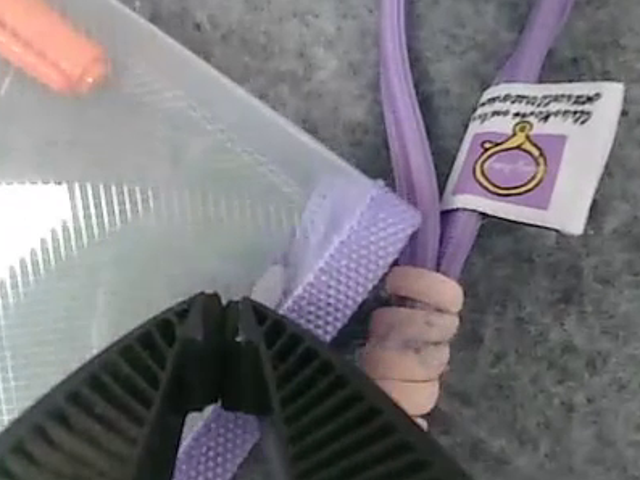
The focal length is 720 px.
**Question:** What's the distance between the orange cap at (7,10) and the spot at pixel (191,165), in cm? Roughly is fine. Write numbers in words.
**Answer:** five centimetres

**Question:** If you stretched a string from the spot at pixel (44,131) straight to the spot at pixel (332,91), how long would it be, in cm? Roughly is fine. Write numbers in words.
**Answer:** six centimetres

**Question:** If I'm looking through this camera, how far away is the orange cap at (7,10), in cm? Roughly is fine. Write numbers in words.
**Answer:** fifteen centimetres

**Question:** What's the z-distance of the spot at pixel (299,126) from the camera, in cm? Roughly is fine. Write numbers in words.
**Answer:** fifteen centimetres

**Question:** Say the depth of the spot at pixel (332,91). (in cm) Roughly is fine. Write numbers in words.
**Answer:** fifteen centimetres

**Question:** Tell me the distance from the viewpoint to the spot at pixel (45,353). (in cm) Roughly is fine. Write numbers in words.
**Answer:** sixteen centimetres

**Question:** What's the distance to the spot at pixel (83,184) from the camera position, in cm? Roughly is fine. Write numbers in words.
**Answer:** sixteen centimetres

